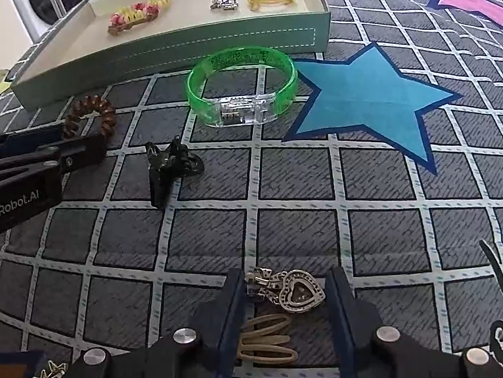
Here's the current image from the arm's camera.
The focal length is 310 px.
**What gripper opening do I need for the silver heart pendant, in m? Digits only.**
0.019

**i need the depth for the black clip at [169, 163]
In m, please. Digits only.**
0.147

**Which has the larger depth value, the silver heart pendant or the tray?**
tray

